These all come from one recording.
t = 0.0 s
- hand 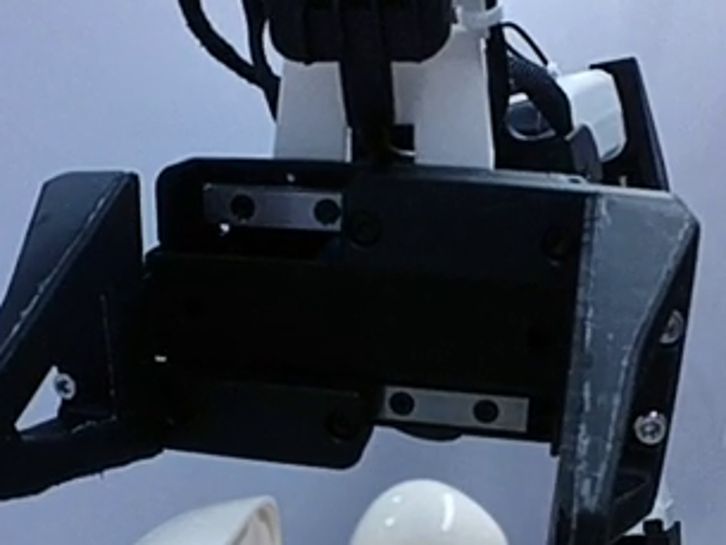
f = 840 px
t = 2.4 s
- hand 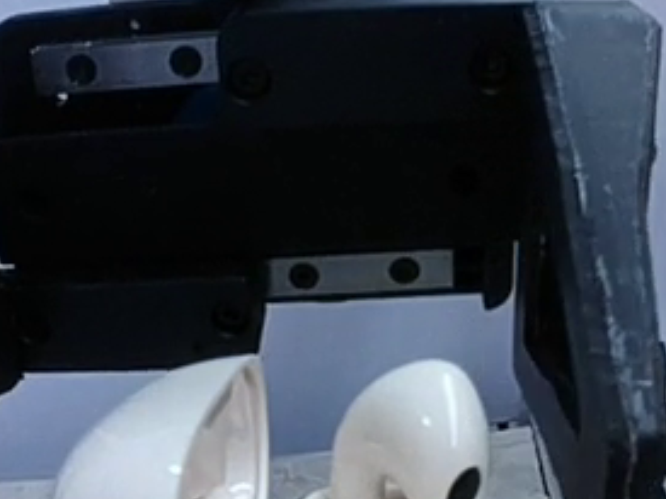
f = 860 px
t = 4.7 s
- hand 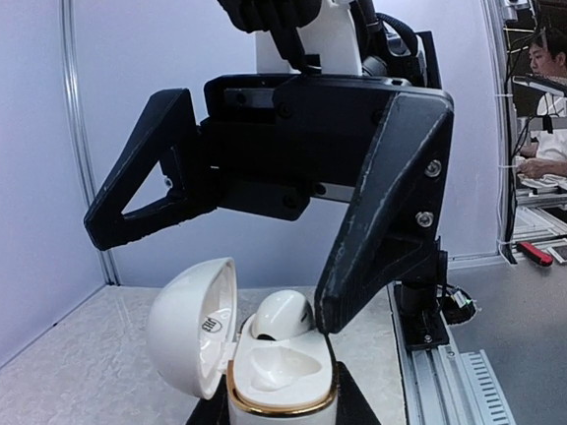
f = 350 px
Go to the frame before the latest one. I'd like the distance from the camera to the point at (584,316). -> It's 8.8 cm away.
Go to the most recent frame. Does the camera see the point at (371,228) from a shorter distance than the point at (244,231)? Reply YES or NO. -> YES.
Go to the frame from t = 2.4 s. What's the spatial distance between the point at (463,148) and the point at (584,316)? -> Estimated: 6.2 cm.
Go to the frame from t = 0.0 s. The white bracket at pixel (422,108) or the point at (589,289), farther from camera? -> The white bracket at pixel (422,108).
